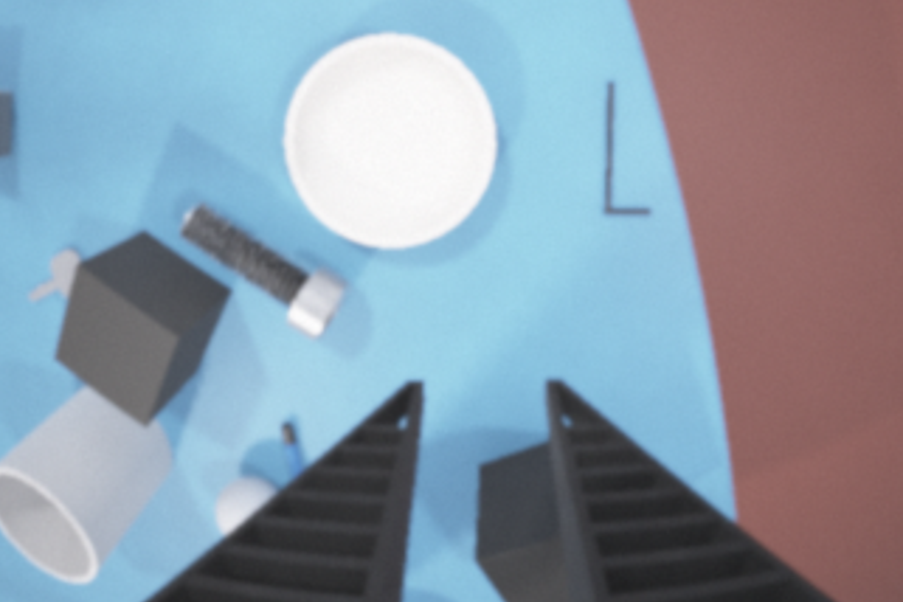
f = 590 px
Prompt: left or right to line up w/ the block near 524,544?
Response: right

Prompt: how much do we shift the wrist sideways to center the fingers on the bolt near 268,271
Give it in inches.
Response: left by 4

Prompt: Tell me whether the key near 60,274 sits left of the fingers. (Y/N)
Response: Y

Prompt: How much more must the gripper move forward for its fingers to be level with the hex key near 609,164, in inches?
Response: 6

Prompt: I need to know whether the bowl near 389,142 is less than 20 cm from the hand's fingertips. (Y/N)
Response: Y

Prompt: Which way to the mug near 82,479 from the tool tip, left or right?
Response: left

